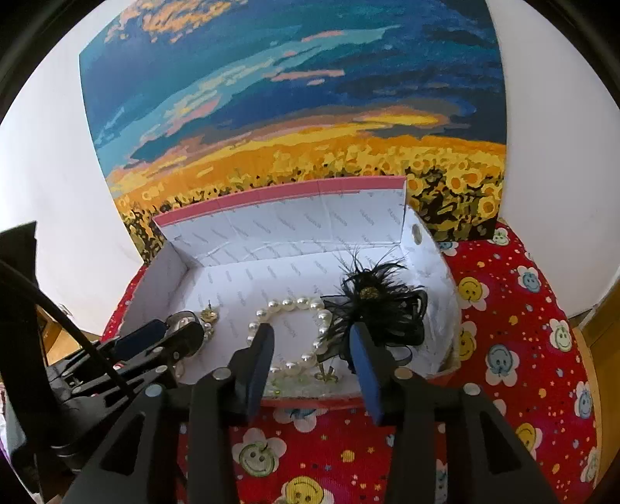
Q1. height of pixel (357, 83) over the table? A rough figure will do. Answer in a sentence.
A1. Its height is 17 cm.

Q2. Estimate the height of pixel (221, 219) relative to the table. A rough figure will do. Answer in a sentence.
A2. It's 6 cm up.

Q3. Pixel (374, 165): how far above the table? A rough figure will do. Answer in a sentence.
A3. Its height is 9 cm.

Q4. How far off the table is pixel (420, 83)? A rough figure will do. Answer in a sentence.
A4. It's 17 cm up.

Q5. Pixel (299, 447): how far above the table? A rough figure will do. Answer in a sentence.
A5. Its height is 0 cm.

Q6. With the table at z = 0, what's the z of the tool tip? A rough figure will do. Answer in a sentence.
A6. I'd estimate 6 cm.

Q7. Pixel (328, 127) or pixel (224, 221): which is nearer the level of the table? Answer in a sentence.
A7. It's pixel (224, 221).

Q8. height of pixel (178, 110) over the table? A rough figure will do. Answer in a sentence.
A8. It's 19 cm up.

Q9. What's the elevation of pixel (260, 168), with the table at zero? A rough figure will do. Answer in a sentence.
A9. It's 10 cm up.

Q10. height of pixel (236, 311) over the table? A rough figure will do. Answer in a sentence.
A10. It's 0 cm up.

